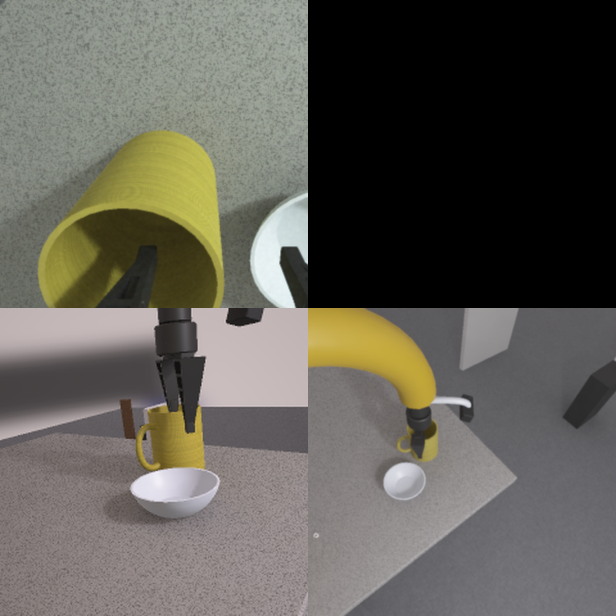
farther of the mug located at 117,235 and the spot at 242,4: mug located at 117,235
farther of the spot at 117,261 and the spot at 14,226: spot at 14,226
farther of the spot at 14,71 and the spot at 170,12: spot at 14,71
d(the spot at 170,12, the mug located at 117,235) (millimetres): 161
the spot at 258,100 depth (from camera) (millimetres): 209
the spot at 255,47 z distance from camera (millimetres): 197
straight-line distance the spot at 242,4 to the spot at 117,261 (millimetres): 190
